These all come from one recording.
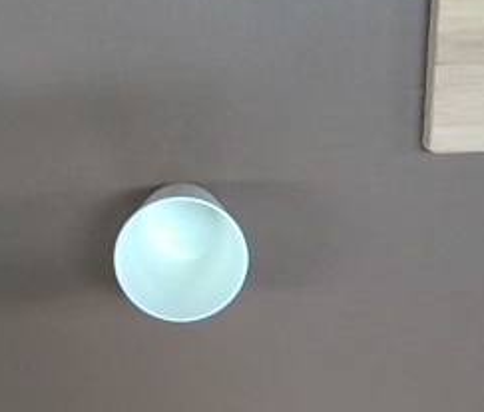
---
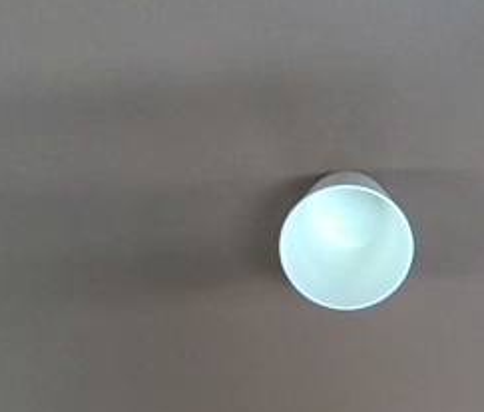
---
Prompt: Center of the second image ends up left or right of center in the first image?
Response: left

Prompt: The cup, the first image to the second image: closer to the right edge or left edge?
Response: right edge

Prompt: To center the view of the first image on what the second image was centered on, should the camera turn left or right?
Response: left

